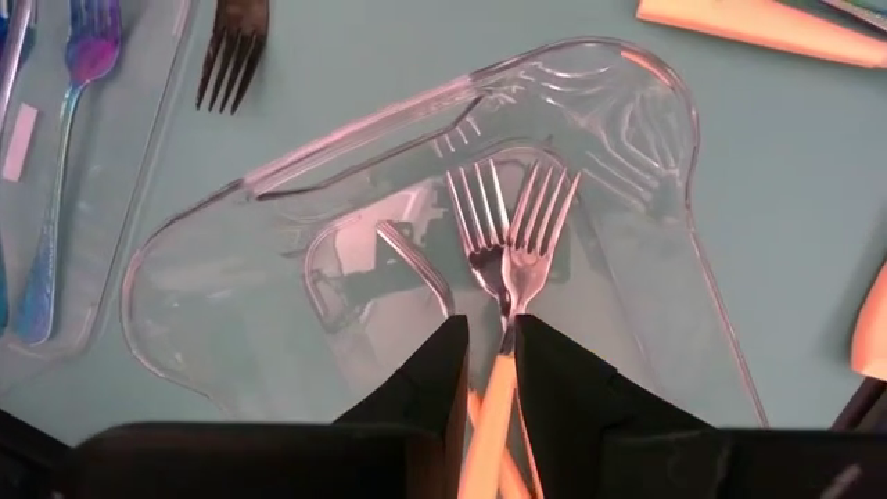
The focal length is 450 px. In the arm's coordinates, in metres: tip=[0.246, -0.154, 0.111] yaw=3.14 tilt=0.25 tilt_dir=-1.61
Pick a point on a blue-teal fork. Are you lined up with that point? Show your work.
Blue-teal fork: at (93, 39)
Going straight down, the gripper lands at: (467, 269)
Offset right in the picture ≈ -0.179 m
Offset up in the picture ≈ 0.112 m
Picture right, in the arm's axes = (cos(yaw), sin(yaw)) = (cos(3.14), sin(3.14)) = (-1.000, 0.002)
Picture up, in the arm's axes = (-sin(yaw), cos(yaw)) = (-0.002, -1.000)
Move = offset right · picture right + offset up · picture up = -0.179 · (-1.000, 0.002) + 0.112 · (-0.002, -1.000) = (0.179, -0.112) m
New position = tip + move = (0.246, -0.154) + (0.179, -0.112) = (0.425, -0.266) m
Distance to move = √(0.179² + (-0.112)²) = 0.211 m
Lined up (within 0.02 m)? 0.211 ≥ 0.02, so no
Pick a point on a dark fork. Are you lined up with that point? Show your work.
Dark fork: at (239, 39)
Going straight down, the gripper lands at: (467, 269)
Offset right in the picture ≈ -0.108 m
Offset up in the picture ≈ 0.111 m
Picture right, in the arm's axes = (cos(yaw), sin(yaw)) = (cos(3.14), sin(3.14)) = (-1.000, 0.002)
Picture up, in the arm's axes = (-sin(yaw), cos(yaw)) = (-0.002, -1.000)
Move = offset right · picture right + offset up · picture up = -0.108 · (-1.000, 0.002) + 0.111 · (-0.002, -1.000) = (0.108, -0.111) m
New position = tip + move = (0.246, -0.154) + (0.108, -0.111) = (0.354, -0.265) m
Distance to move = √(0.108² + (-0.111)²) = 0.155 m
Lined up (within 0.02 m)? 0.155 ≥ 0.02, so no
